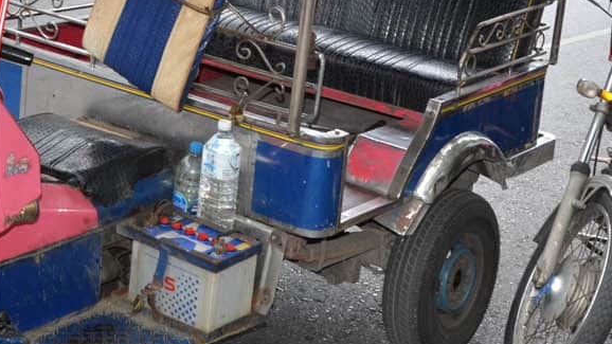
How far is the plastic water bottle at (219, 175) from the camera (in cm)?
419.5
